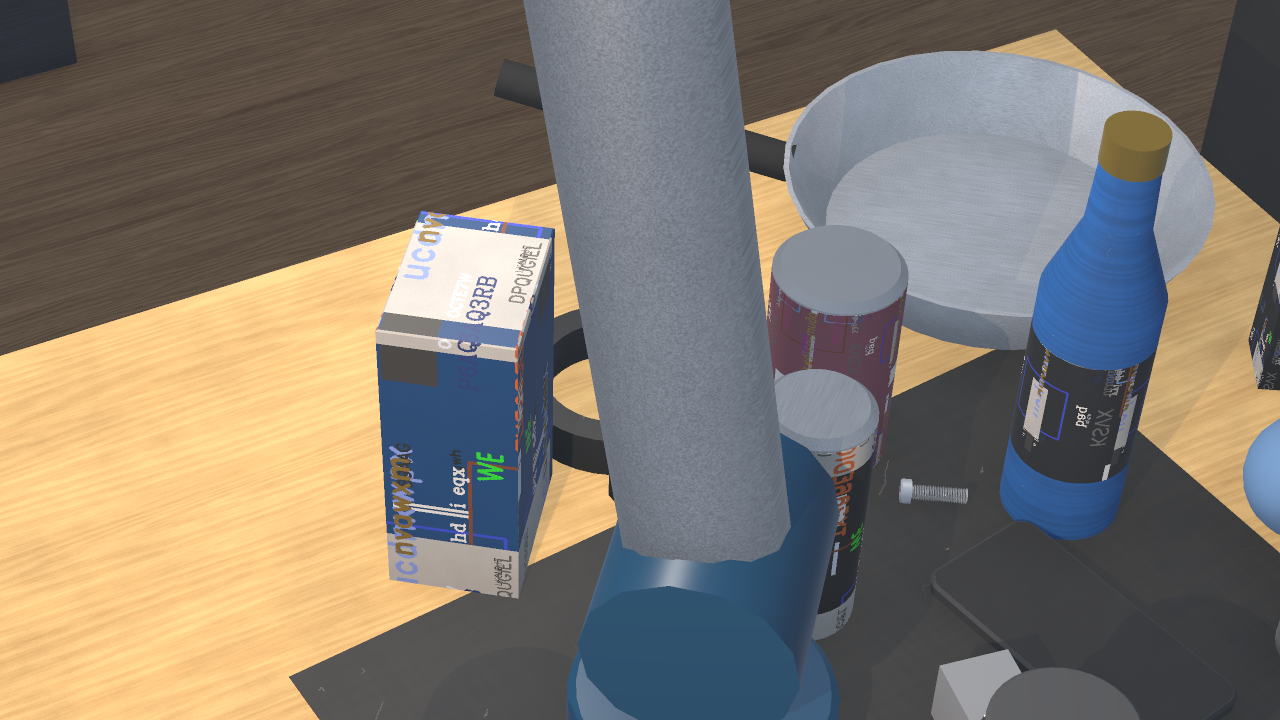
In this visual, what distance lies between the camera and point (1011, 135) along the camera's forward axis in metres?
1.415

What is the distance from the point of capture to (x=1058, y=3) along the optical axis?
2.809m

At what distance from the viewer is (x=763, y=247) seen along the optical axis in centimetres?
133.9

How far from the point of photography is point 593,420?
3.922ft

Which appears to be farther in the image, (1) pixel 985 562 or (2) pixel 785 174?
(2) pixel 785 174

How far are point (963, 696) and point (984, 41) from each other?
5.856 ft

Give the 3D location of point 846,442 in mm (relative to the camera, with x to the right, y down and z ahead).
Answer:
(90, 36, 1034)

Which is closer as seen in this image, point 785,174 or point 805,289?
point 805,289

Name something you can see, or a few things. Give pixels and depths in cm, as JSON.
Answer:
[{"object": "bottle", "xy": [1092, 344], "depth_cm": 109.0}, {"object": "box", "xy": [467, 402], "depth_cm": 105.3}]

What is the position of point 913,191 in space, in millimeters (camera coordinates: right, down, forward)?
(159, -98, 1374)

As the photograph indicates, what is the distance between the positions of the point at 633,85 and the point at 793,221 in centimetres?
56.2

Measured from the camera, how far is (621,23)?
0.786m

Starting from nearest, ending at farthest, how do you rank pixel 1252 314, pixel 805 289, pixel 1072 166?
1. pixel 805 289
2. pixel 1252 314
3. pixel 1072 166

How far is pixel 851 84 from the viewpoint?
4.543ft

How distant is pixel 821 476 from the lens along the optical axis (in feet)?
3.332

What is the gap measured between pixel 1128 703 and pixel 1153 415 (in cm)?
30.9

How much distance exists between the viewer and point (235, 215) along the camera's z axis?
2467mm

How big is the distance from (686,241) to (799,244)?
12.11 inches
